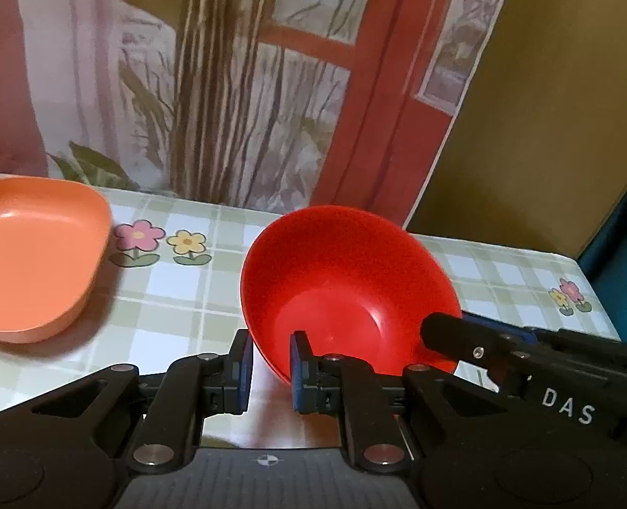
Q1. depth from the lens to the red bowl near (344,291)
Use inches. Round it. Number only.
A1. 9

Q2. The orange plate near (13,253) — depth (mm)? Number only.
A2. 233

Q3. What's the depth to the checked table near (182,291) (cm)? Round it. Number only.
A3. 27

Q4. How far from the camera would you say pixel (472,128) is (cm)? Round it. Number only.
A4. 35

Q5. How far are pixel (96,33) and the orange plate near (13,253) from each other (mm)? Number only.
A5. 189

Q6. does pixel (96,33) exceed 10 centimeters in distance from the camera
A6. Yes

